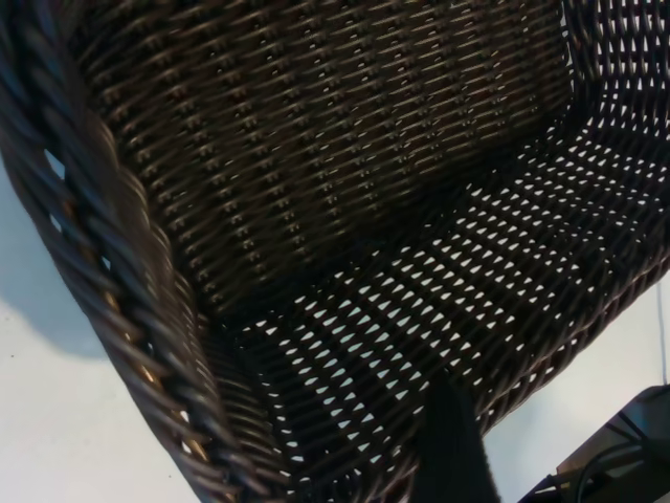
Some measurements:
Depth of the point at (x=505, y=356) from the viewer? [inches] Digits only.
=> 7.6
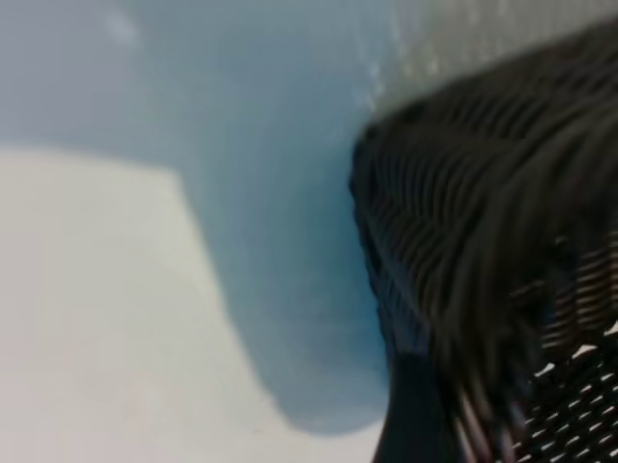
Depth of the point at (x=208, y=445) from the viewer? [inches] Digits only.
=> 7.0
